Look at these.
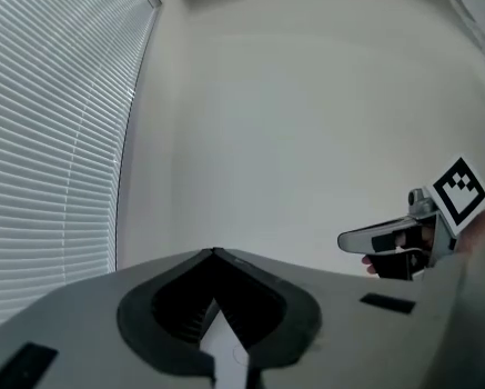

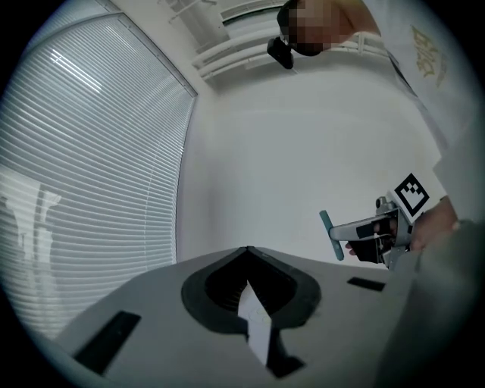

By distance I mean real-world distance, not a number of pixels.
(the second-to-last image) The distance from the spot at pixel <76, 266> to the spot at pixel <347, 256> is 855 millimeters.
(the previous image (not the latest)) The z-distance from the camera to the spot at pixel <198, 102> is 742 millimeters.
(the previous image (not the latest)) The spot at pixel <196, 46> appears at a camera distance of 796 millimeters.
